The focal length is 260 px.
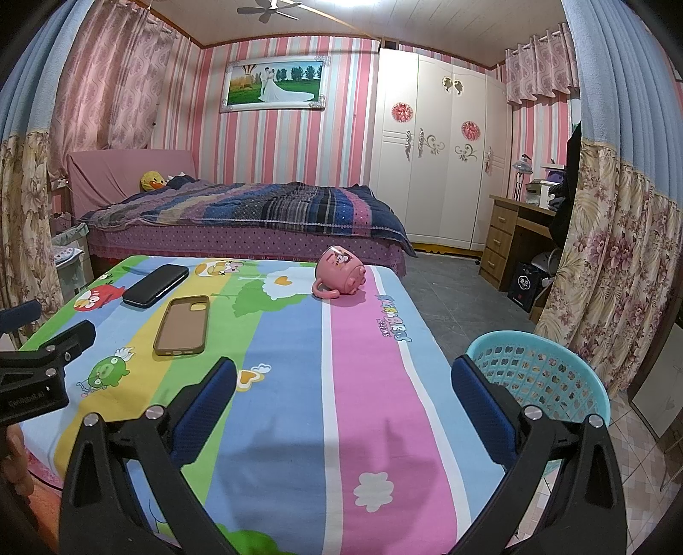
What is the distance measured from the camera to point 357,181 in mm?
3026

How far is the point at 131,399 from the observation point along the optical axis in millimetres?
200

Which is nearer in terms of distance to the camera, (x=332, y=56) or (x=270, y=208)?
(x=270, y=208)

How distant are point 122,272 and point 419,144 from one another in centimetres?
260.5

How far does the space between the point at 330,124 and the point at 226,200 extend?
80.49 inches

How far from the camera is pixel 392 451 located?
20.2 cm

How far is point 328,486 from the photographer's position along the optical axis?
16.7cm

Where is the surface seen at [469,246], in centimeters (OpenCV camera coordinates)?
(141.5, -37.6, 268.2)

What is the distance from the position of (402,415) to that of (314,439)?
0.305ft

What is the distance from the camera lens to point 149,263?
52.9 cm

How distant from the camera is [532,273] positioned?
156.2cm

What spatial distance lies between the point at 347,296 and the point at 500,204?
6.717 feet

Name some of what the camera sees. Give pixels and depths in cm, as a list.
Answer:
- turquoise basket (542, 376): 34.0 cm

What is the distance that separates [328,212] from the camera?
4.040 ft

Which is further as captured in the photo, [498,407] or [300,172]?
[300,172]

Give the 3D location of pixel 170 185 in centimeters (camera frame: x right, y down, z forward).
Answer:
(-174.5, -96.8, 213.5)

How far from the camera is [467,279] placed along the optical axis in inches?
80.95

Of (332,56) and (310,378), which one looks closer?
(310,378)
